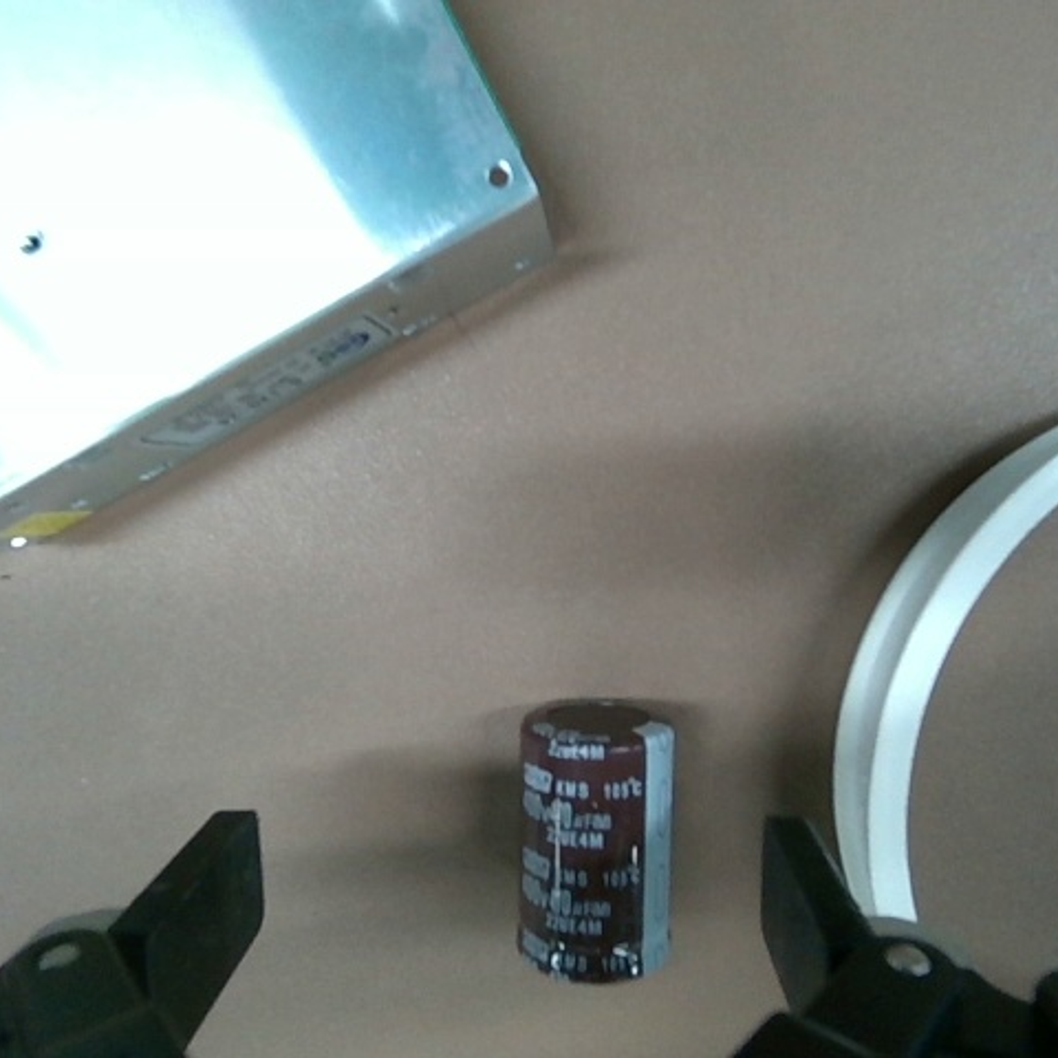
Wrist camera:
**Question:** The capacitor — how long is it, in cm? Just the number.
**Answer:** 5.2

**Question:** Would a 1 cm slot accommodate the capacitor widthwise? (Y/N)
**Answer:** N

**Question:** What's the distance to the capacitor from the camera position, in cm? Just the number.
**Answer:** 15.5

